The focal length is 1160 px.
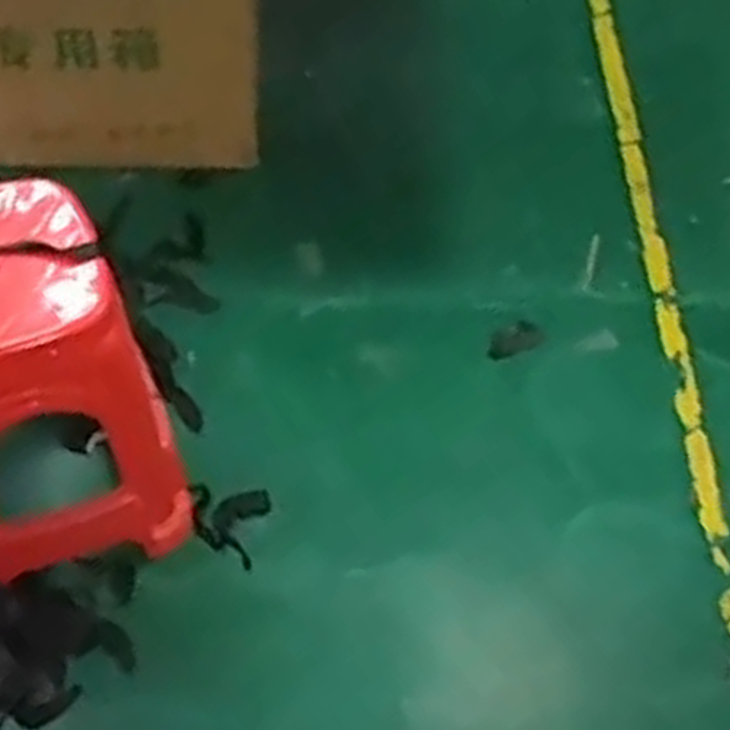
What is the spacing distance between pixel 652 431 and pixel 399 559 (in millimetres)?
509

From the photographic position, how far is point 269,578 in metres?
1.743

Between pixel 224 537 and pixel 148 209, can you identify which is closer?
pixel 224 537

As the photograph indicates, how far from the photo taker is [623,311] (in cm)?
211.2

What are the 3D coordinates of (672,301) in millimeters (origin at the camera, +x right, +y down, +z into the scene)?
(569, -117, 2145)

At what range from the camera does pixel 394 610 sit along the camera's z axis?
1.734m

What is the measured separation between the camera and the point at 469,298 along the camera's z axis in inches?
83.83

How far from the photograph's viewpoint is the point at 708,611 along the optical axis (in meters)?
1.798

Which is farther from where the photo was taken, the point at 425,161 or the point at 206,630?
the point at 425,161

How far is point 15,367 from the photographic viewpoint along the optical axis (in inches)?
55.31

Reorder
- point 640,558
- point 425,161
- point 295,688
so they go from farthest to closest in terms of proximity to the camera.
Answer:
point 425,161
point 640,558
point 295,688

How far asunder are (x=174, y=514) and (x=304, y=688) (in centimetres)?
32.7

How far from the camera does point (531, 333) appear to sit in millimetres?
2089

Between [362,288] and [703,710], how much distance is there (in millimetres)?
936

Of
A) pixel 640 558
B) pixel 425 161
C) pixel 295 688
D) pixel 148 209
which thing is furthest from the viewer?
pixel 425 161

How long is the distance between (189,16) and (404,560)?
0.982m

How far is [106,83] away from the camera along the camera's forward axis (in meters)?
2.077

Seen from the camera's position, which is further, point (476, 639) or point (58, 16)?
point (58, 16)

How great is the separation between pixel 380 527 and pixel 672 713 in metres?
0.524

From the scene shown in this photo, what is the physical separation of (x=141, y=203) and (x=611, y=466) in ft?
3.104

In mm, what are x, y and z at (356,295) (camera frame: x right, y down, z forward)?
(-15, -124, 2099)

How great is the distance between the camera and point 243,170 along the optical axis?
2204 millimetres

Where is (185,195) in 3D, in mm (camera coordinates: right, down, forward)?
(-327, -307, 2143)
